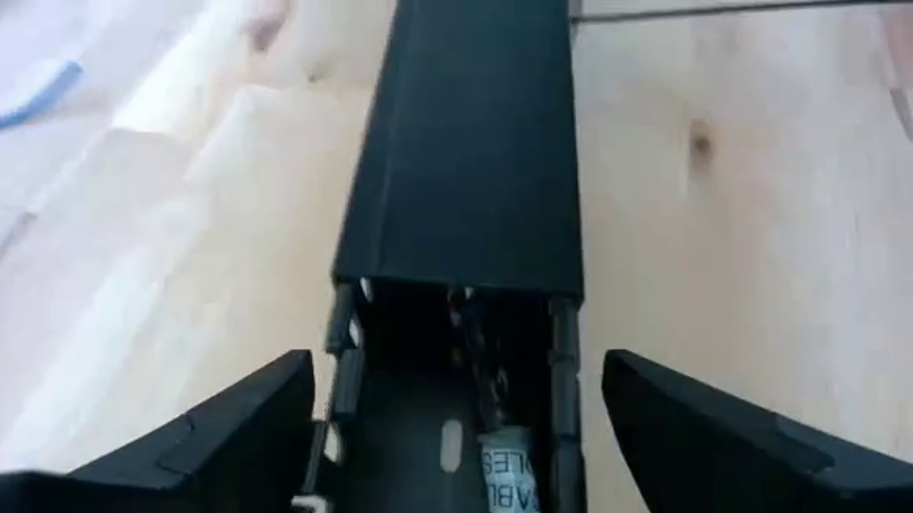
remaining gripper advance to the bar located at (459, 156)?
1.5 centimetres
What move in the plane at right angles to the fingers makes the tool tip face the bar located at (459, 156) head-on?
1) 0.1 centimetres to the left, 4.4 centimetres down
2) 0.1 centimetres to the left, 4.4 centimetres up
2
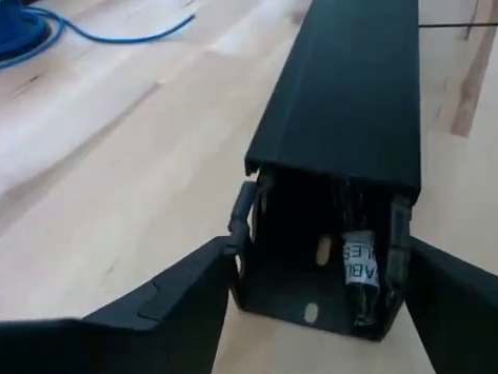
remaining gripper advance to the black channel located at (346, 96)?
2.3 centimetres
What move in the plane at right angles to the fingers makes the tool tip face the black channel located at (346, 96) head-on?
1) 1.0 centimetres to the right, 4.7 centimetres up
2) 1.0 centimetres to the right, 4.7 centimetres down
1
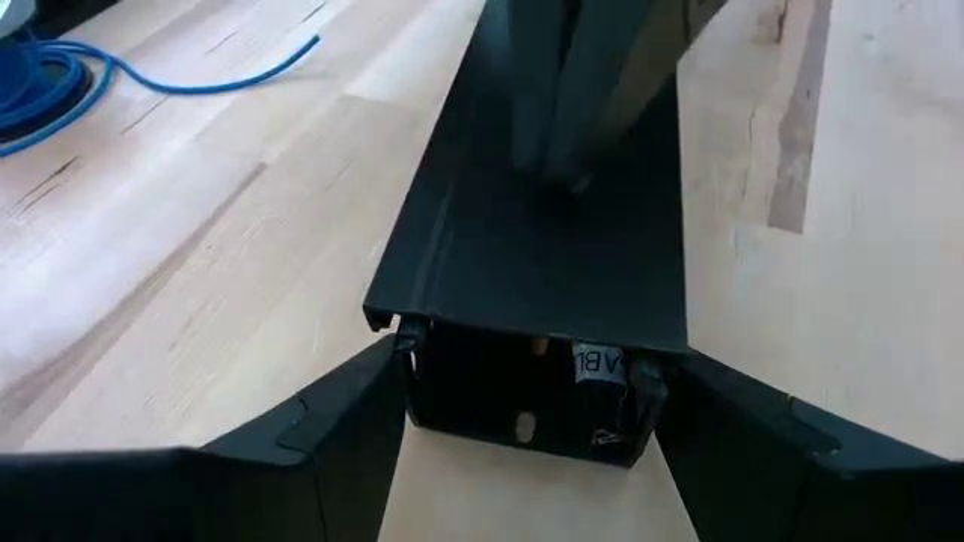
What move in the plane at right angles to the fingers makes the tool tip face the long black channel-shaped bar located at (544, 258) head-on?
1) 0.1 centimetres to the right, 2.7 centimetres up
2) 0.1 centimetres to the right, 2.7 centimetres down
1
